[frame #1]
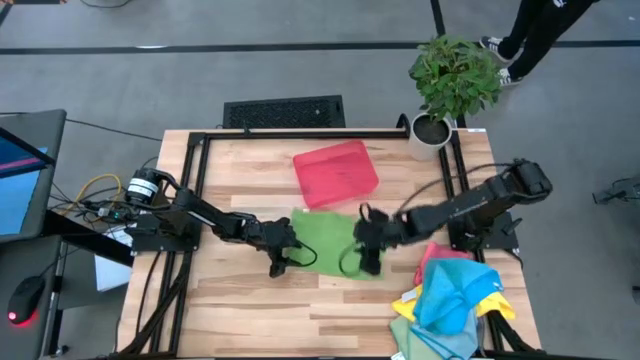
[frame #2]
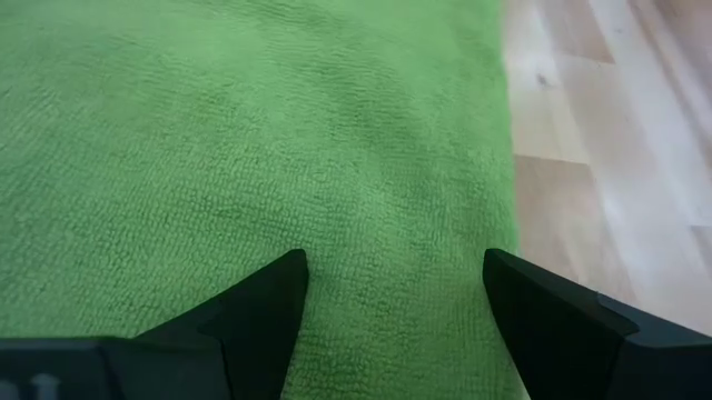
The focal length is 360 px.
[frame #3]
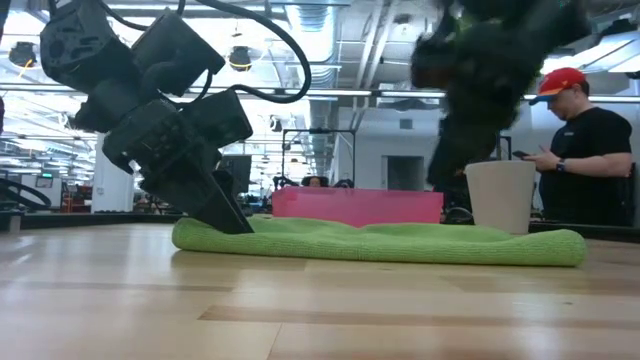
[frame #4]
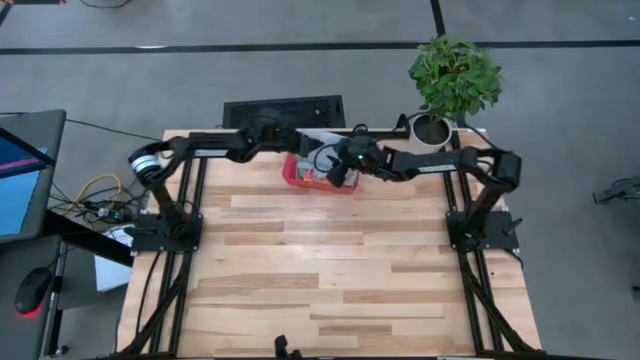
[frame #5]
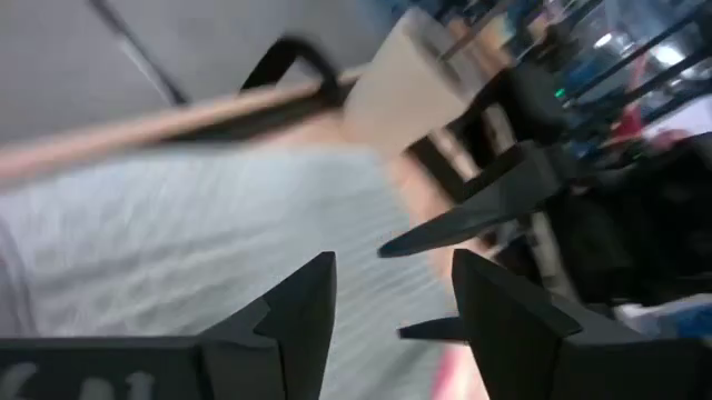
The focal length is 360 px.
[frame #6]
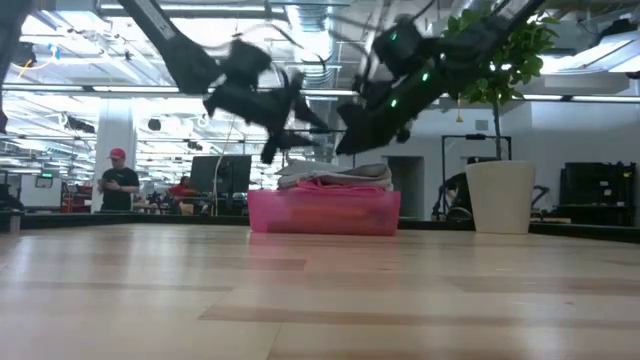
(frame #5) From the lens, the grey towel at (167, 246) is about twenty-three centimetres away.
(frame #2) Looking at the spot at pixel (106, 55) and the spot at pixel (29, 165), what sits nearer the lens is the spot at pixel (29, 165).
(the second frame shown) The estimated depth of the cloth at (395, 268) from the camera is eleven centimetres.
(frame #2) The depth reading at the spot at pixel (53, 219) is ten centimetres.
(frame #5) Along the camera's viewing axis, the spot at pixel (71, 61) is one hundred fifteen centimetres out.
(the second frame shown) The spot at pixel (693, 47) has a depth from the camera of twenty-two centimetres.
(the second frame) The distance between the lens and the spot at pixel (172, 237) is ten centimetres.
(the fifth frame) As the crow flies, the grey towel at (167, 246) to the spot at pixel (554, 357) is twenty-three centimetres.
